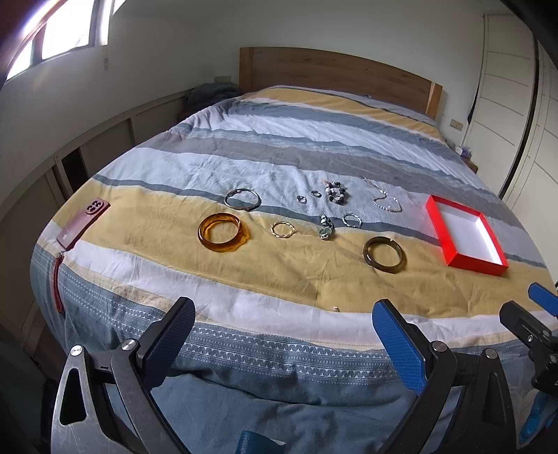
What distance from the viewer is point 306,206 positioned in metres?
0.421

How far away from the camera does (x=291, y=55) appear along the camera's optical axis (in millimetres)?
1354

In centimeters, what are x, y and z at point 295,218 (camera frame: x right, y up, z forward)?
(2.3, 3.5, 39.5)

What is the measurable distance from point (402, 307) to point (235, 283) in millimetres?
242

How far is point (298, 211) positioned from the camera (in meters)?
0.411

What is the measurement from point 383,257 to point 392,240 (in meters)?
0.044

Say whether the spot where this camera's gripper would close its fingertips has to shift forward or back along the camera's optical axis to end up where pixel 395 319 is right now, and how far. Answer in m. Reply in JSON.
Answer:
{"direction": "back", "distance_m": 0.045}

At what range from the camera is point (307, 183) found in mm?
479

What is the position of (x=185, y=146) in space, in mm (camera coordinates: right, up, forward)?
(-319, 294, 602)

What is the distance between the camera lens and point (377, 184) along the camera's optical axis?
20.23 inches

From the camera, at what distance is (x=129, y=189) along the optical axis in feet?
1.326

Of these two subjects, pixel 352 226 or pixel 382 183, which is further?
pixel 382 183

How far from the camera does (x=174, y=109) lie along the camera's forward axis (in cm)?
142.9

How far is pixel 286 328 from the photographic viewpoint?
0.244 meters

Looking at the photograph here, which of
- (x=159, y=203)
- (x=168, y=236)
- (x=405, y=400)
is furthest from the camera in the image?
(x=159, y=203)

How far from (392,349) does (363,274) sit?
0.228 meters

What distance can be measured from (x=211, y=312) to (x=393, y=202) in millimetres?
451

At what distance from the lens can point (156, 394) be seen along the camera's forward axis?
0.520 feet

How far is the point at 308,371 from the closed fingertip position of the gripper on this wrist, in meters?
0.127

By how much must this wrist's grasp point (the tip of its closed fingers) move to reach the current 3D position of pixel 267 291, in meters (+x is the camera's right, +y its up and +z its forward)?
(-0.021, -0.038, 0.155)

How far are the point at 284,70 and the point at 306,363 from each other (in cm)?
202.4

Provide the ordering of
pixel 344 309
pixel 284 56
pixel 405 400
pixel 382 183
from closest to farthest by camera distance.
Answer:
1. pixel 405 400
2. pixel 344 309
3. pixel 382 183
4. pixel 284 56

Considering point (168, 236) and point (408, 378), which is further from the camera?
point (168, 236)

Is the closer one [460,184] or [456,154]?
[460,184]

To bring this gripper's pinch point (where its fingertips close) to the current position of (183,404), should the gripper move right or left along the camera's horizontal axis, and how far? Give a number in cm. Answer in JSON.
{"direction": "left", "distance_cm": 10.5}

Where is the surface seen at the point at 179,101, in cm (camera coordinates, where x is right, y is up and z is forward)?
(-91.5, 119.4, 144.9)

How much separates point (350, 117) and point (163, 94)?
142.0 centimetres
